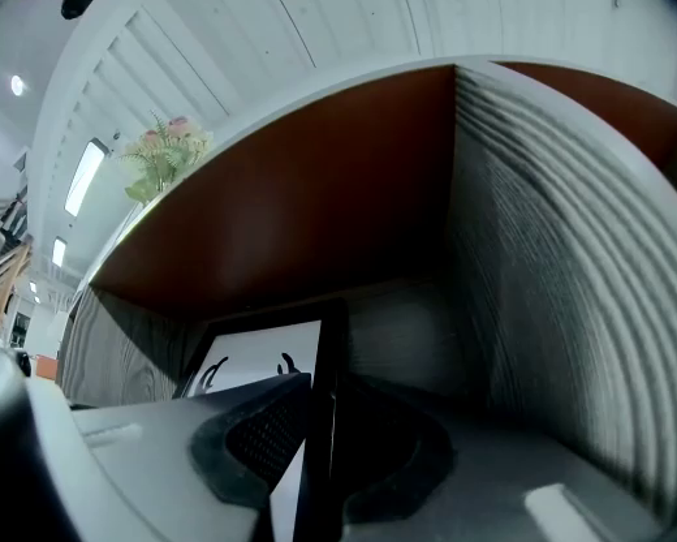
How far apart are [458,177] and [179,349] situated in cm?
30.3

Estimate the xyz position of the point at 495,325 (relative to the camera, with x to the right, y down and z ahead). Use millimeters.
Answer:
(64, 21, 67)

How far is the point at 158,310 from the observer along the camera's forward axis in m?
0.169

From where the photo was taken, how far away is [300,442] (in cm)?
8.6

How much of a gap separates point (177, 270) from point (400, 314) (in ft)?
0.531

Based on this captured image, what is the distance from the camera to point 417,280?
0.147 m

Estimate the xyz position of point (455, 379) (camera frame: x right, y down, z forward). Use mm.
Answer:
(76, 69, 107)

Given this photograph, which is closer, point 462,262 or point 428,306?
point 462,262

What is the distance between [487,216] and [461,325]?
81 millimetres

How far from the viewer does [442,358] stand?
116 mm

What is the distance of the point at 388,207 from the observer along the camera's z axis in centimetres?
9.0

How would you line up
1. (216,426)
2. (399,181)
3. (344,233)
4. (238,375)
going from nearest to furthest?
(216,426) < (399,181) < (344,233) < (238,375)

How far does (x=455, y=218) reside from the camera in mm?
87

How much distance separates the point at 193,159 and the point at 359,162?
12.49 inches

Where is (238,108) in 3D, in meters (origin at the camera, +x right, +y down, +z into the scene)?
(-0.637, -1.080, 1.004)

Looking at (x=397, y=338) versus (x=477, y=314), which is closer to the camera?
(x=477, y=314)

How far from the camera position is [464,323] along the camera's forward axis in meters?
0.106

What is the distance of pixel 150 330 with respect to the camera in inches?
6.36

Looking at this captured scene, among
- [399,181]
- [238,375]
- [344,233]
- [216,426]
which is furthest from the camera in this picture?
[238,375]

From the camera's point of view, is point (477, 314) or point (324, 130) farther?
point (477, 314)

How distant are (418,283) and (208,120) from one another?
1763 millimetres

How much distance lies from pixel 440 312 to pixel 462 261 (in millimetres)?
52

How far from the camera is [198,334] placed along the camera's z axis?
0.645 ft
